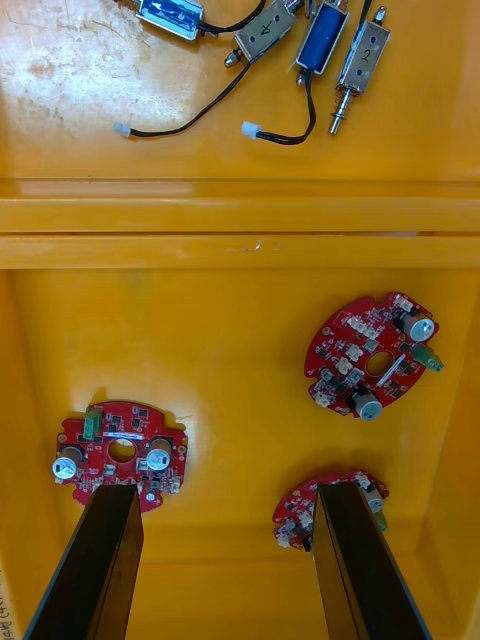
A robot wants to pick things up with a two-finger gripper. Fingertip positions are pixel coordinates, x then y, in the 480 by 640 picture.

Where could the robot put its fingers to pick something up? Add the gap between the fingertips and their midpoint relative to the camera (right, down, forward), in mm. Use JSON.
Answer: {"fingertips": [[344, 289], [430, 372]], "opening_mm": 90, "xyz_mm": [104, 15, 257]}

